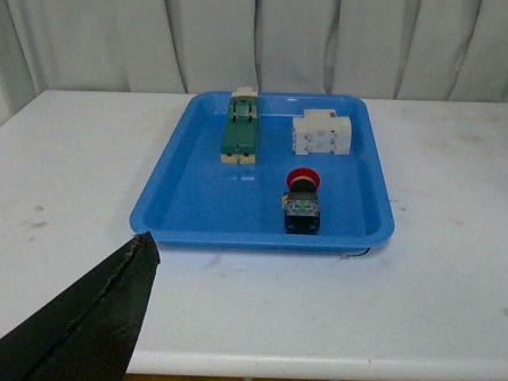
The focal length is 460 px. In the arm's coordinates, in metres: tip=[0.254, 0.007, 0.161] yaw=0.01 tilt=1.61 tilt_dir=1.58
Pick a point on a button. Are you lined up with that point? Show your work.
Button: pixel (301, 200)
Going straight down, the gripper lands: below the image
Error right in the image ≈ 0.004 m
Error up in the image ≈ 0.309 m
Image right, in the arm's axes = (cos(yaw), sin(yaw)) = (cos(0.01), sin(0.01)) = (1.000, 0.010)
Image up, in the arm's axes = (-sin(yaw), cos(yaw)) = (-0.010, 1.000)
Move = error right · image right + error up · image up = 0.004 · (1.000, 0.010) + 0.309 · (-0.010, 1.000) = (0.001, 0.309) m
Target = tip + move = (0.254, 0.007) + (0.001, 0.309) = (0.255, 0.316) m
Distance to move = √(0.001² + 0.309²) = 0.309 m
Lined up (within 0.02 m)? 0.309 ≥ 0.02, so no
